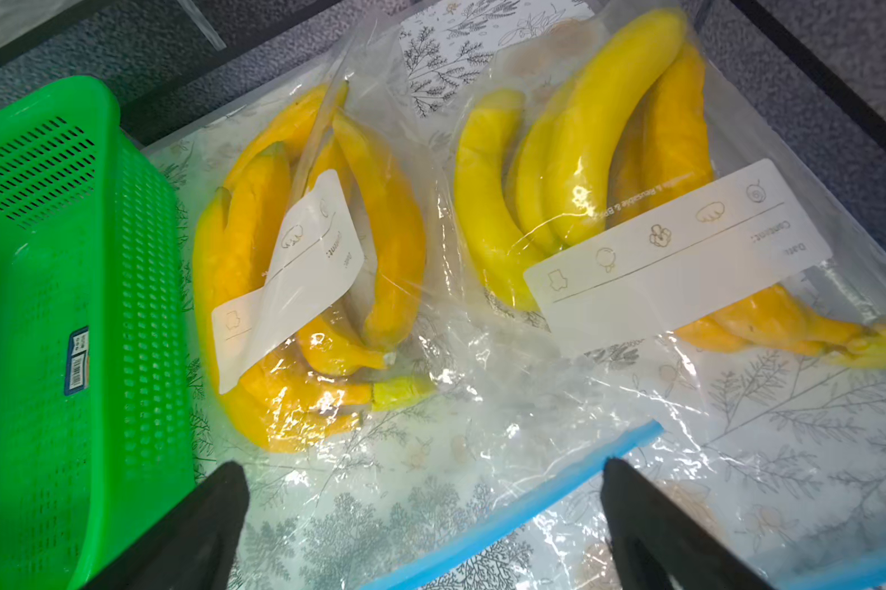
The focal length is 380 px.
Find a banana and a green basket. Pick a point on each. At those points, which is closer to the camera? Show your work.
Banana: at (638, 52), depth ~ 20.8 cm
Green basket: at (27, 239), depth ~ 39.7 cm
Compare the depths: 20.8 < 39.7
Closer to the camera: banana
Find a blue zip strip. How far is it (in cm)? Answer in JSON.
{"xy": [515, 514], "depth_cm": 22.3}
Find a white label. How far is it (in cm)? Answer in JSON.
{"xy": [713, 246], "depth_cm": 18.5}
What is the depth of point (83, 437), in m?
0.308
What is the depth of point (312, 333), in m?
0.225
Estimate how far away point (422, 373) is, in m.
0.257
